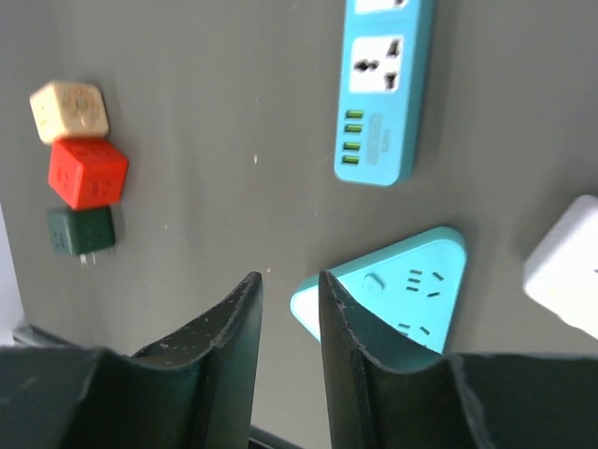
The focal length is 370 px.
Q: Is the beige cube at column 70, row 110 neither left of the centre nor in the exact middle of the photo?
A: no
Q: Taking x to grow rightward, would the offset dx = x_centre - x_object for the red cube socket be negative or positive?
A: positive
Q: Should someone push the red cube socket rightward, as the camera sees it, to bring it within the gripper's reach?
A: yes
